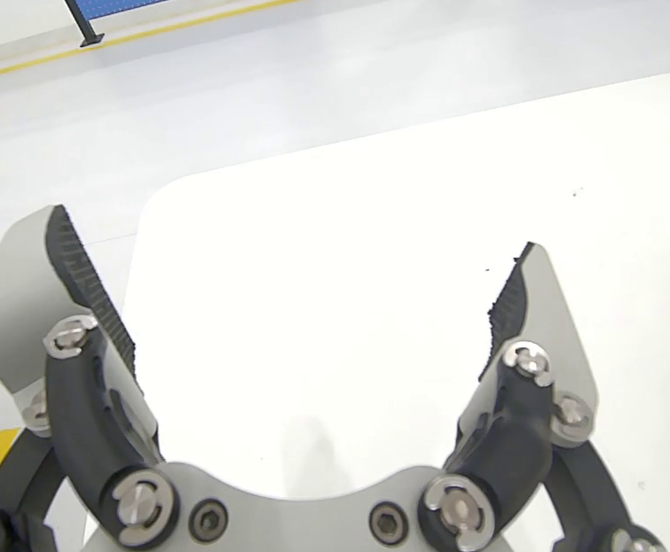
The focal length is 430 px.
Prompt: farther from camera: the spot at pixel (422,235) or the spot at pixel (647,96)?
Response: The more distant is the spot at pixel (647,96).

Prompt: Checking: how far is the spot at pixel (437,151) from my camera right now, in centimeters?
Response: That's 40.4 cm.

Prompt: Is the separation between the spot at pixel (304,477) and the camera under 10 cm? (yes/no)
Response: no

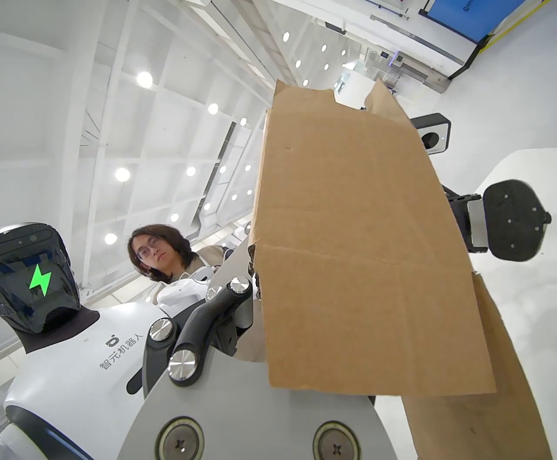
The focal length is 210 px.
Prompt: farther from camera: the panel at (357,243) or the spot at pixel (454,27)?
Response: The more distant is the spot at pixel (454,27).

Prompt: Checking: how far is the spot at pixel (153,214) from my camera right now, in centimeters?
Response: That's 413.8 cm.

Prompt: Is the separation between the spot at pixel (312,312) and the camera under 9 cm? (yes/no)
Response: yes

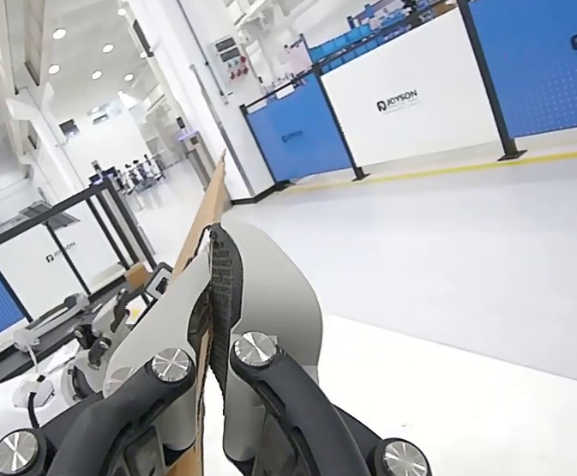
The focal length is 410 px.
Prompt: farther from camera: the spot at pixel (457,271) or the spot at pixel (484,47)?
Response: The more distant is the spot at pixel (484,47).

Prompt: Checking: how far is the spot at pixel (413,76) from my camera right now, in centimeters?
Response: That's 334.9 cm.

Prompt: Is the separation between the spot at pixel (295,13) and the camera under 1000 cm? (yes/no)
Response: yes

